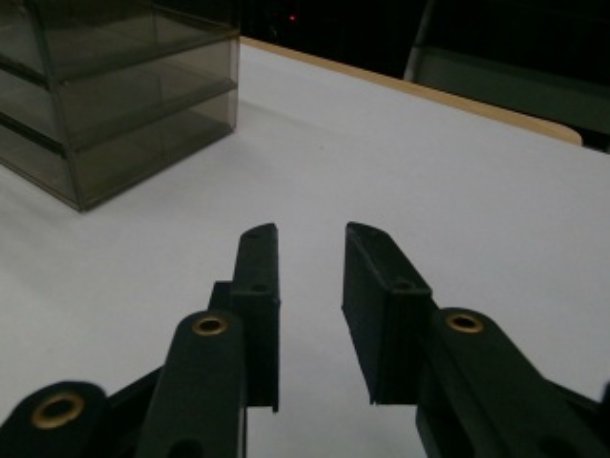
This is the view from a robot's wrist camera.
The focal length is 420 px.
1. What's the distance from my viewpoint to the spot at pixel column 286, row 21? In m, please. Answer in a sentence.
The range from the camera to the spot at pixel column 286, row 21 is 1.95 m.
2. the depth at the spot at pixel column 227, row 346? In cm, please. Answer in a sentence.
From the lens, the spot at pixel column 227, row 346 is about 6 cm away.
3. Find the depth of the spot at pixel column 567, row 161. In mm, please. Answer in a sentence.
From where the picture was taken, the spot at pixel column 567, row 161 is about 333 mm away.
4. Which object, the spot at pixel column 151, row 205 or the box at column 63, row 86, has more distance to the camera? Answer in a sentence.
Of the spot at pixel column 151, row 205 and the box at column 63, row 86, the camera is farther from the spot at pixel column 151, row 205.
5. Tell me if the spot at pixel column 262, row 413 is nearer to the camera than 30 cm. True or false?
True.
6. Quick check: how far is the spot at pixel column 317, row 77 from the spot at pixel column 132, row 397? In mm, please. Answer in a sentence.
Going straight from the spot at pixel column 317, row 77 to the spot at pixel column 132, row 397 covers 396 mm.
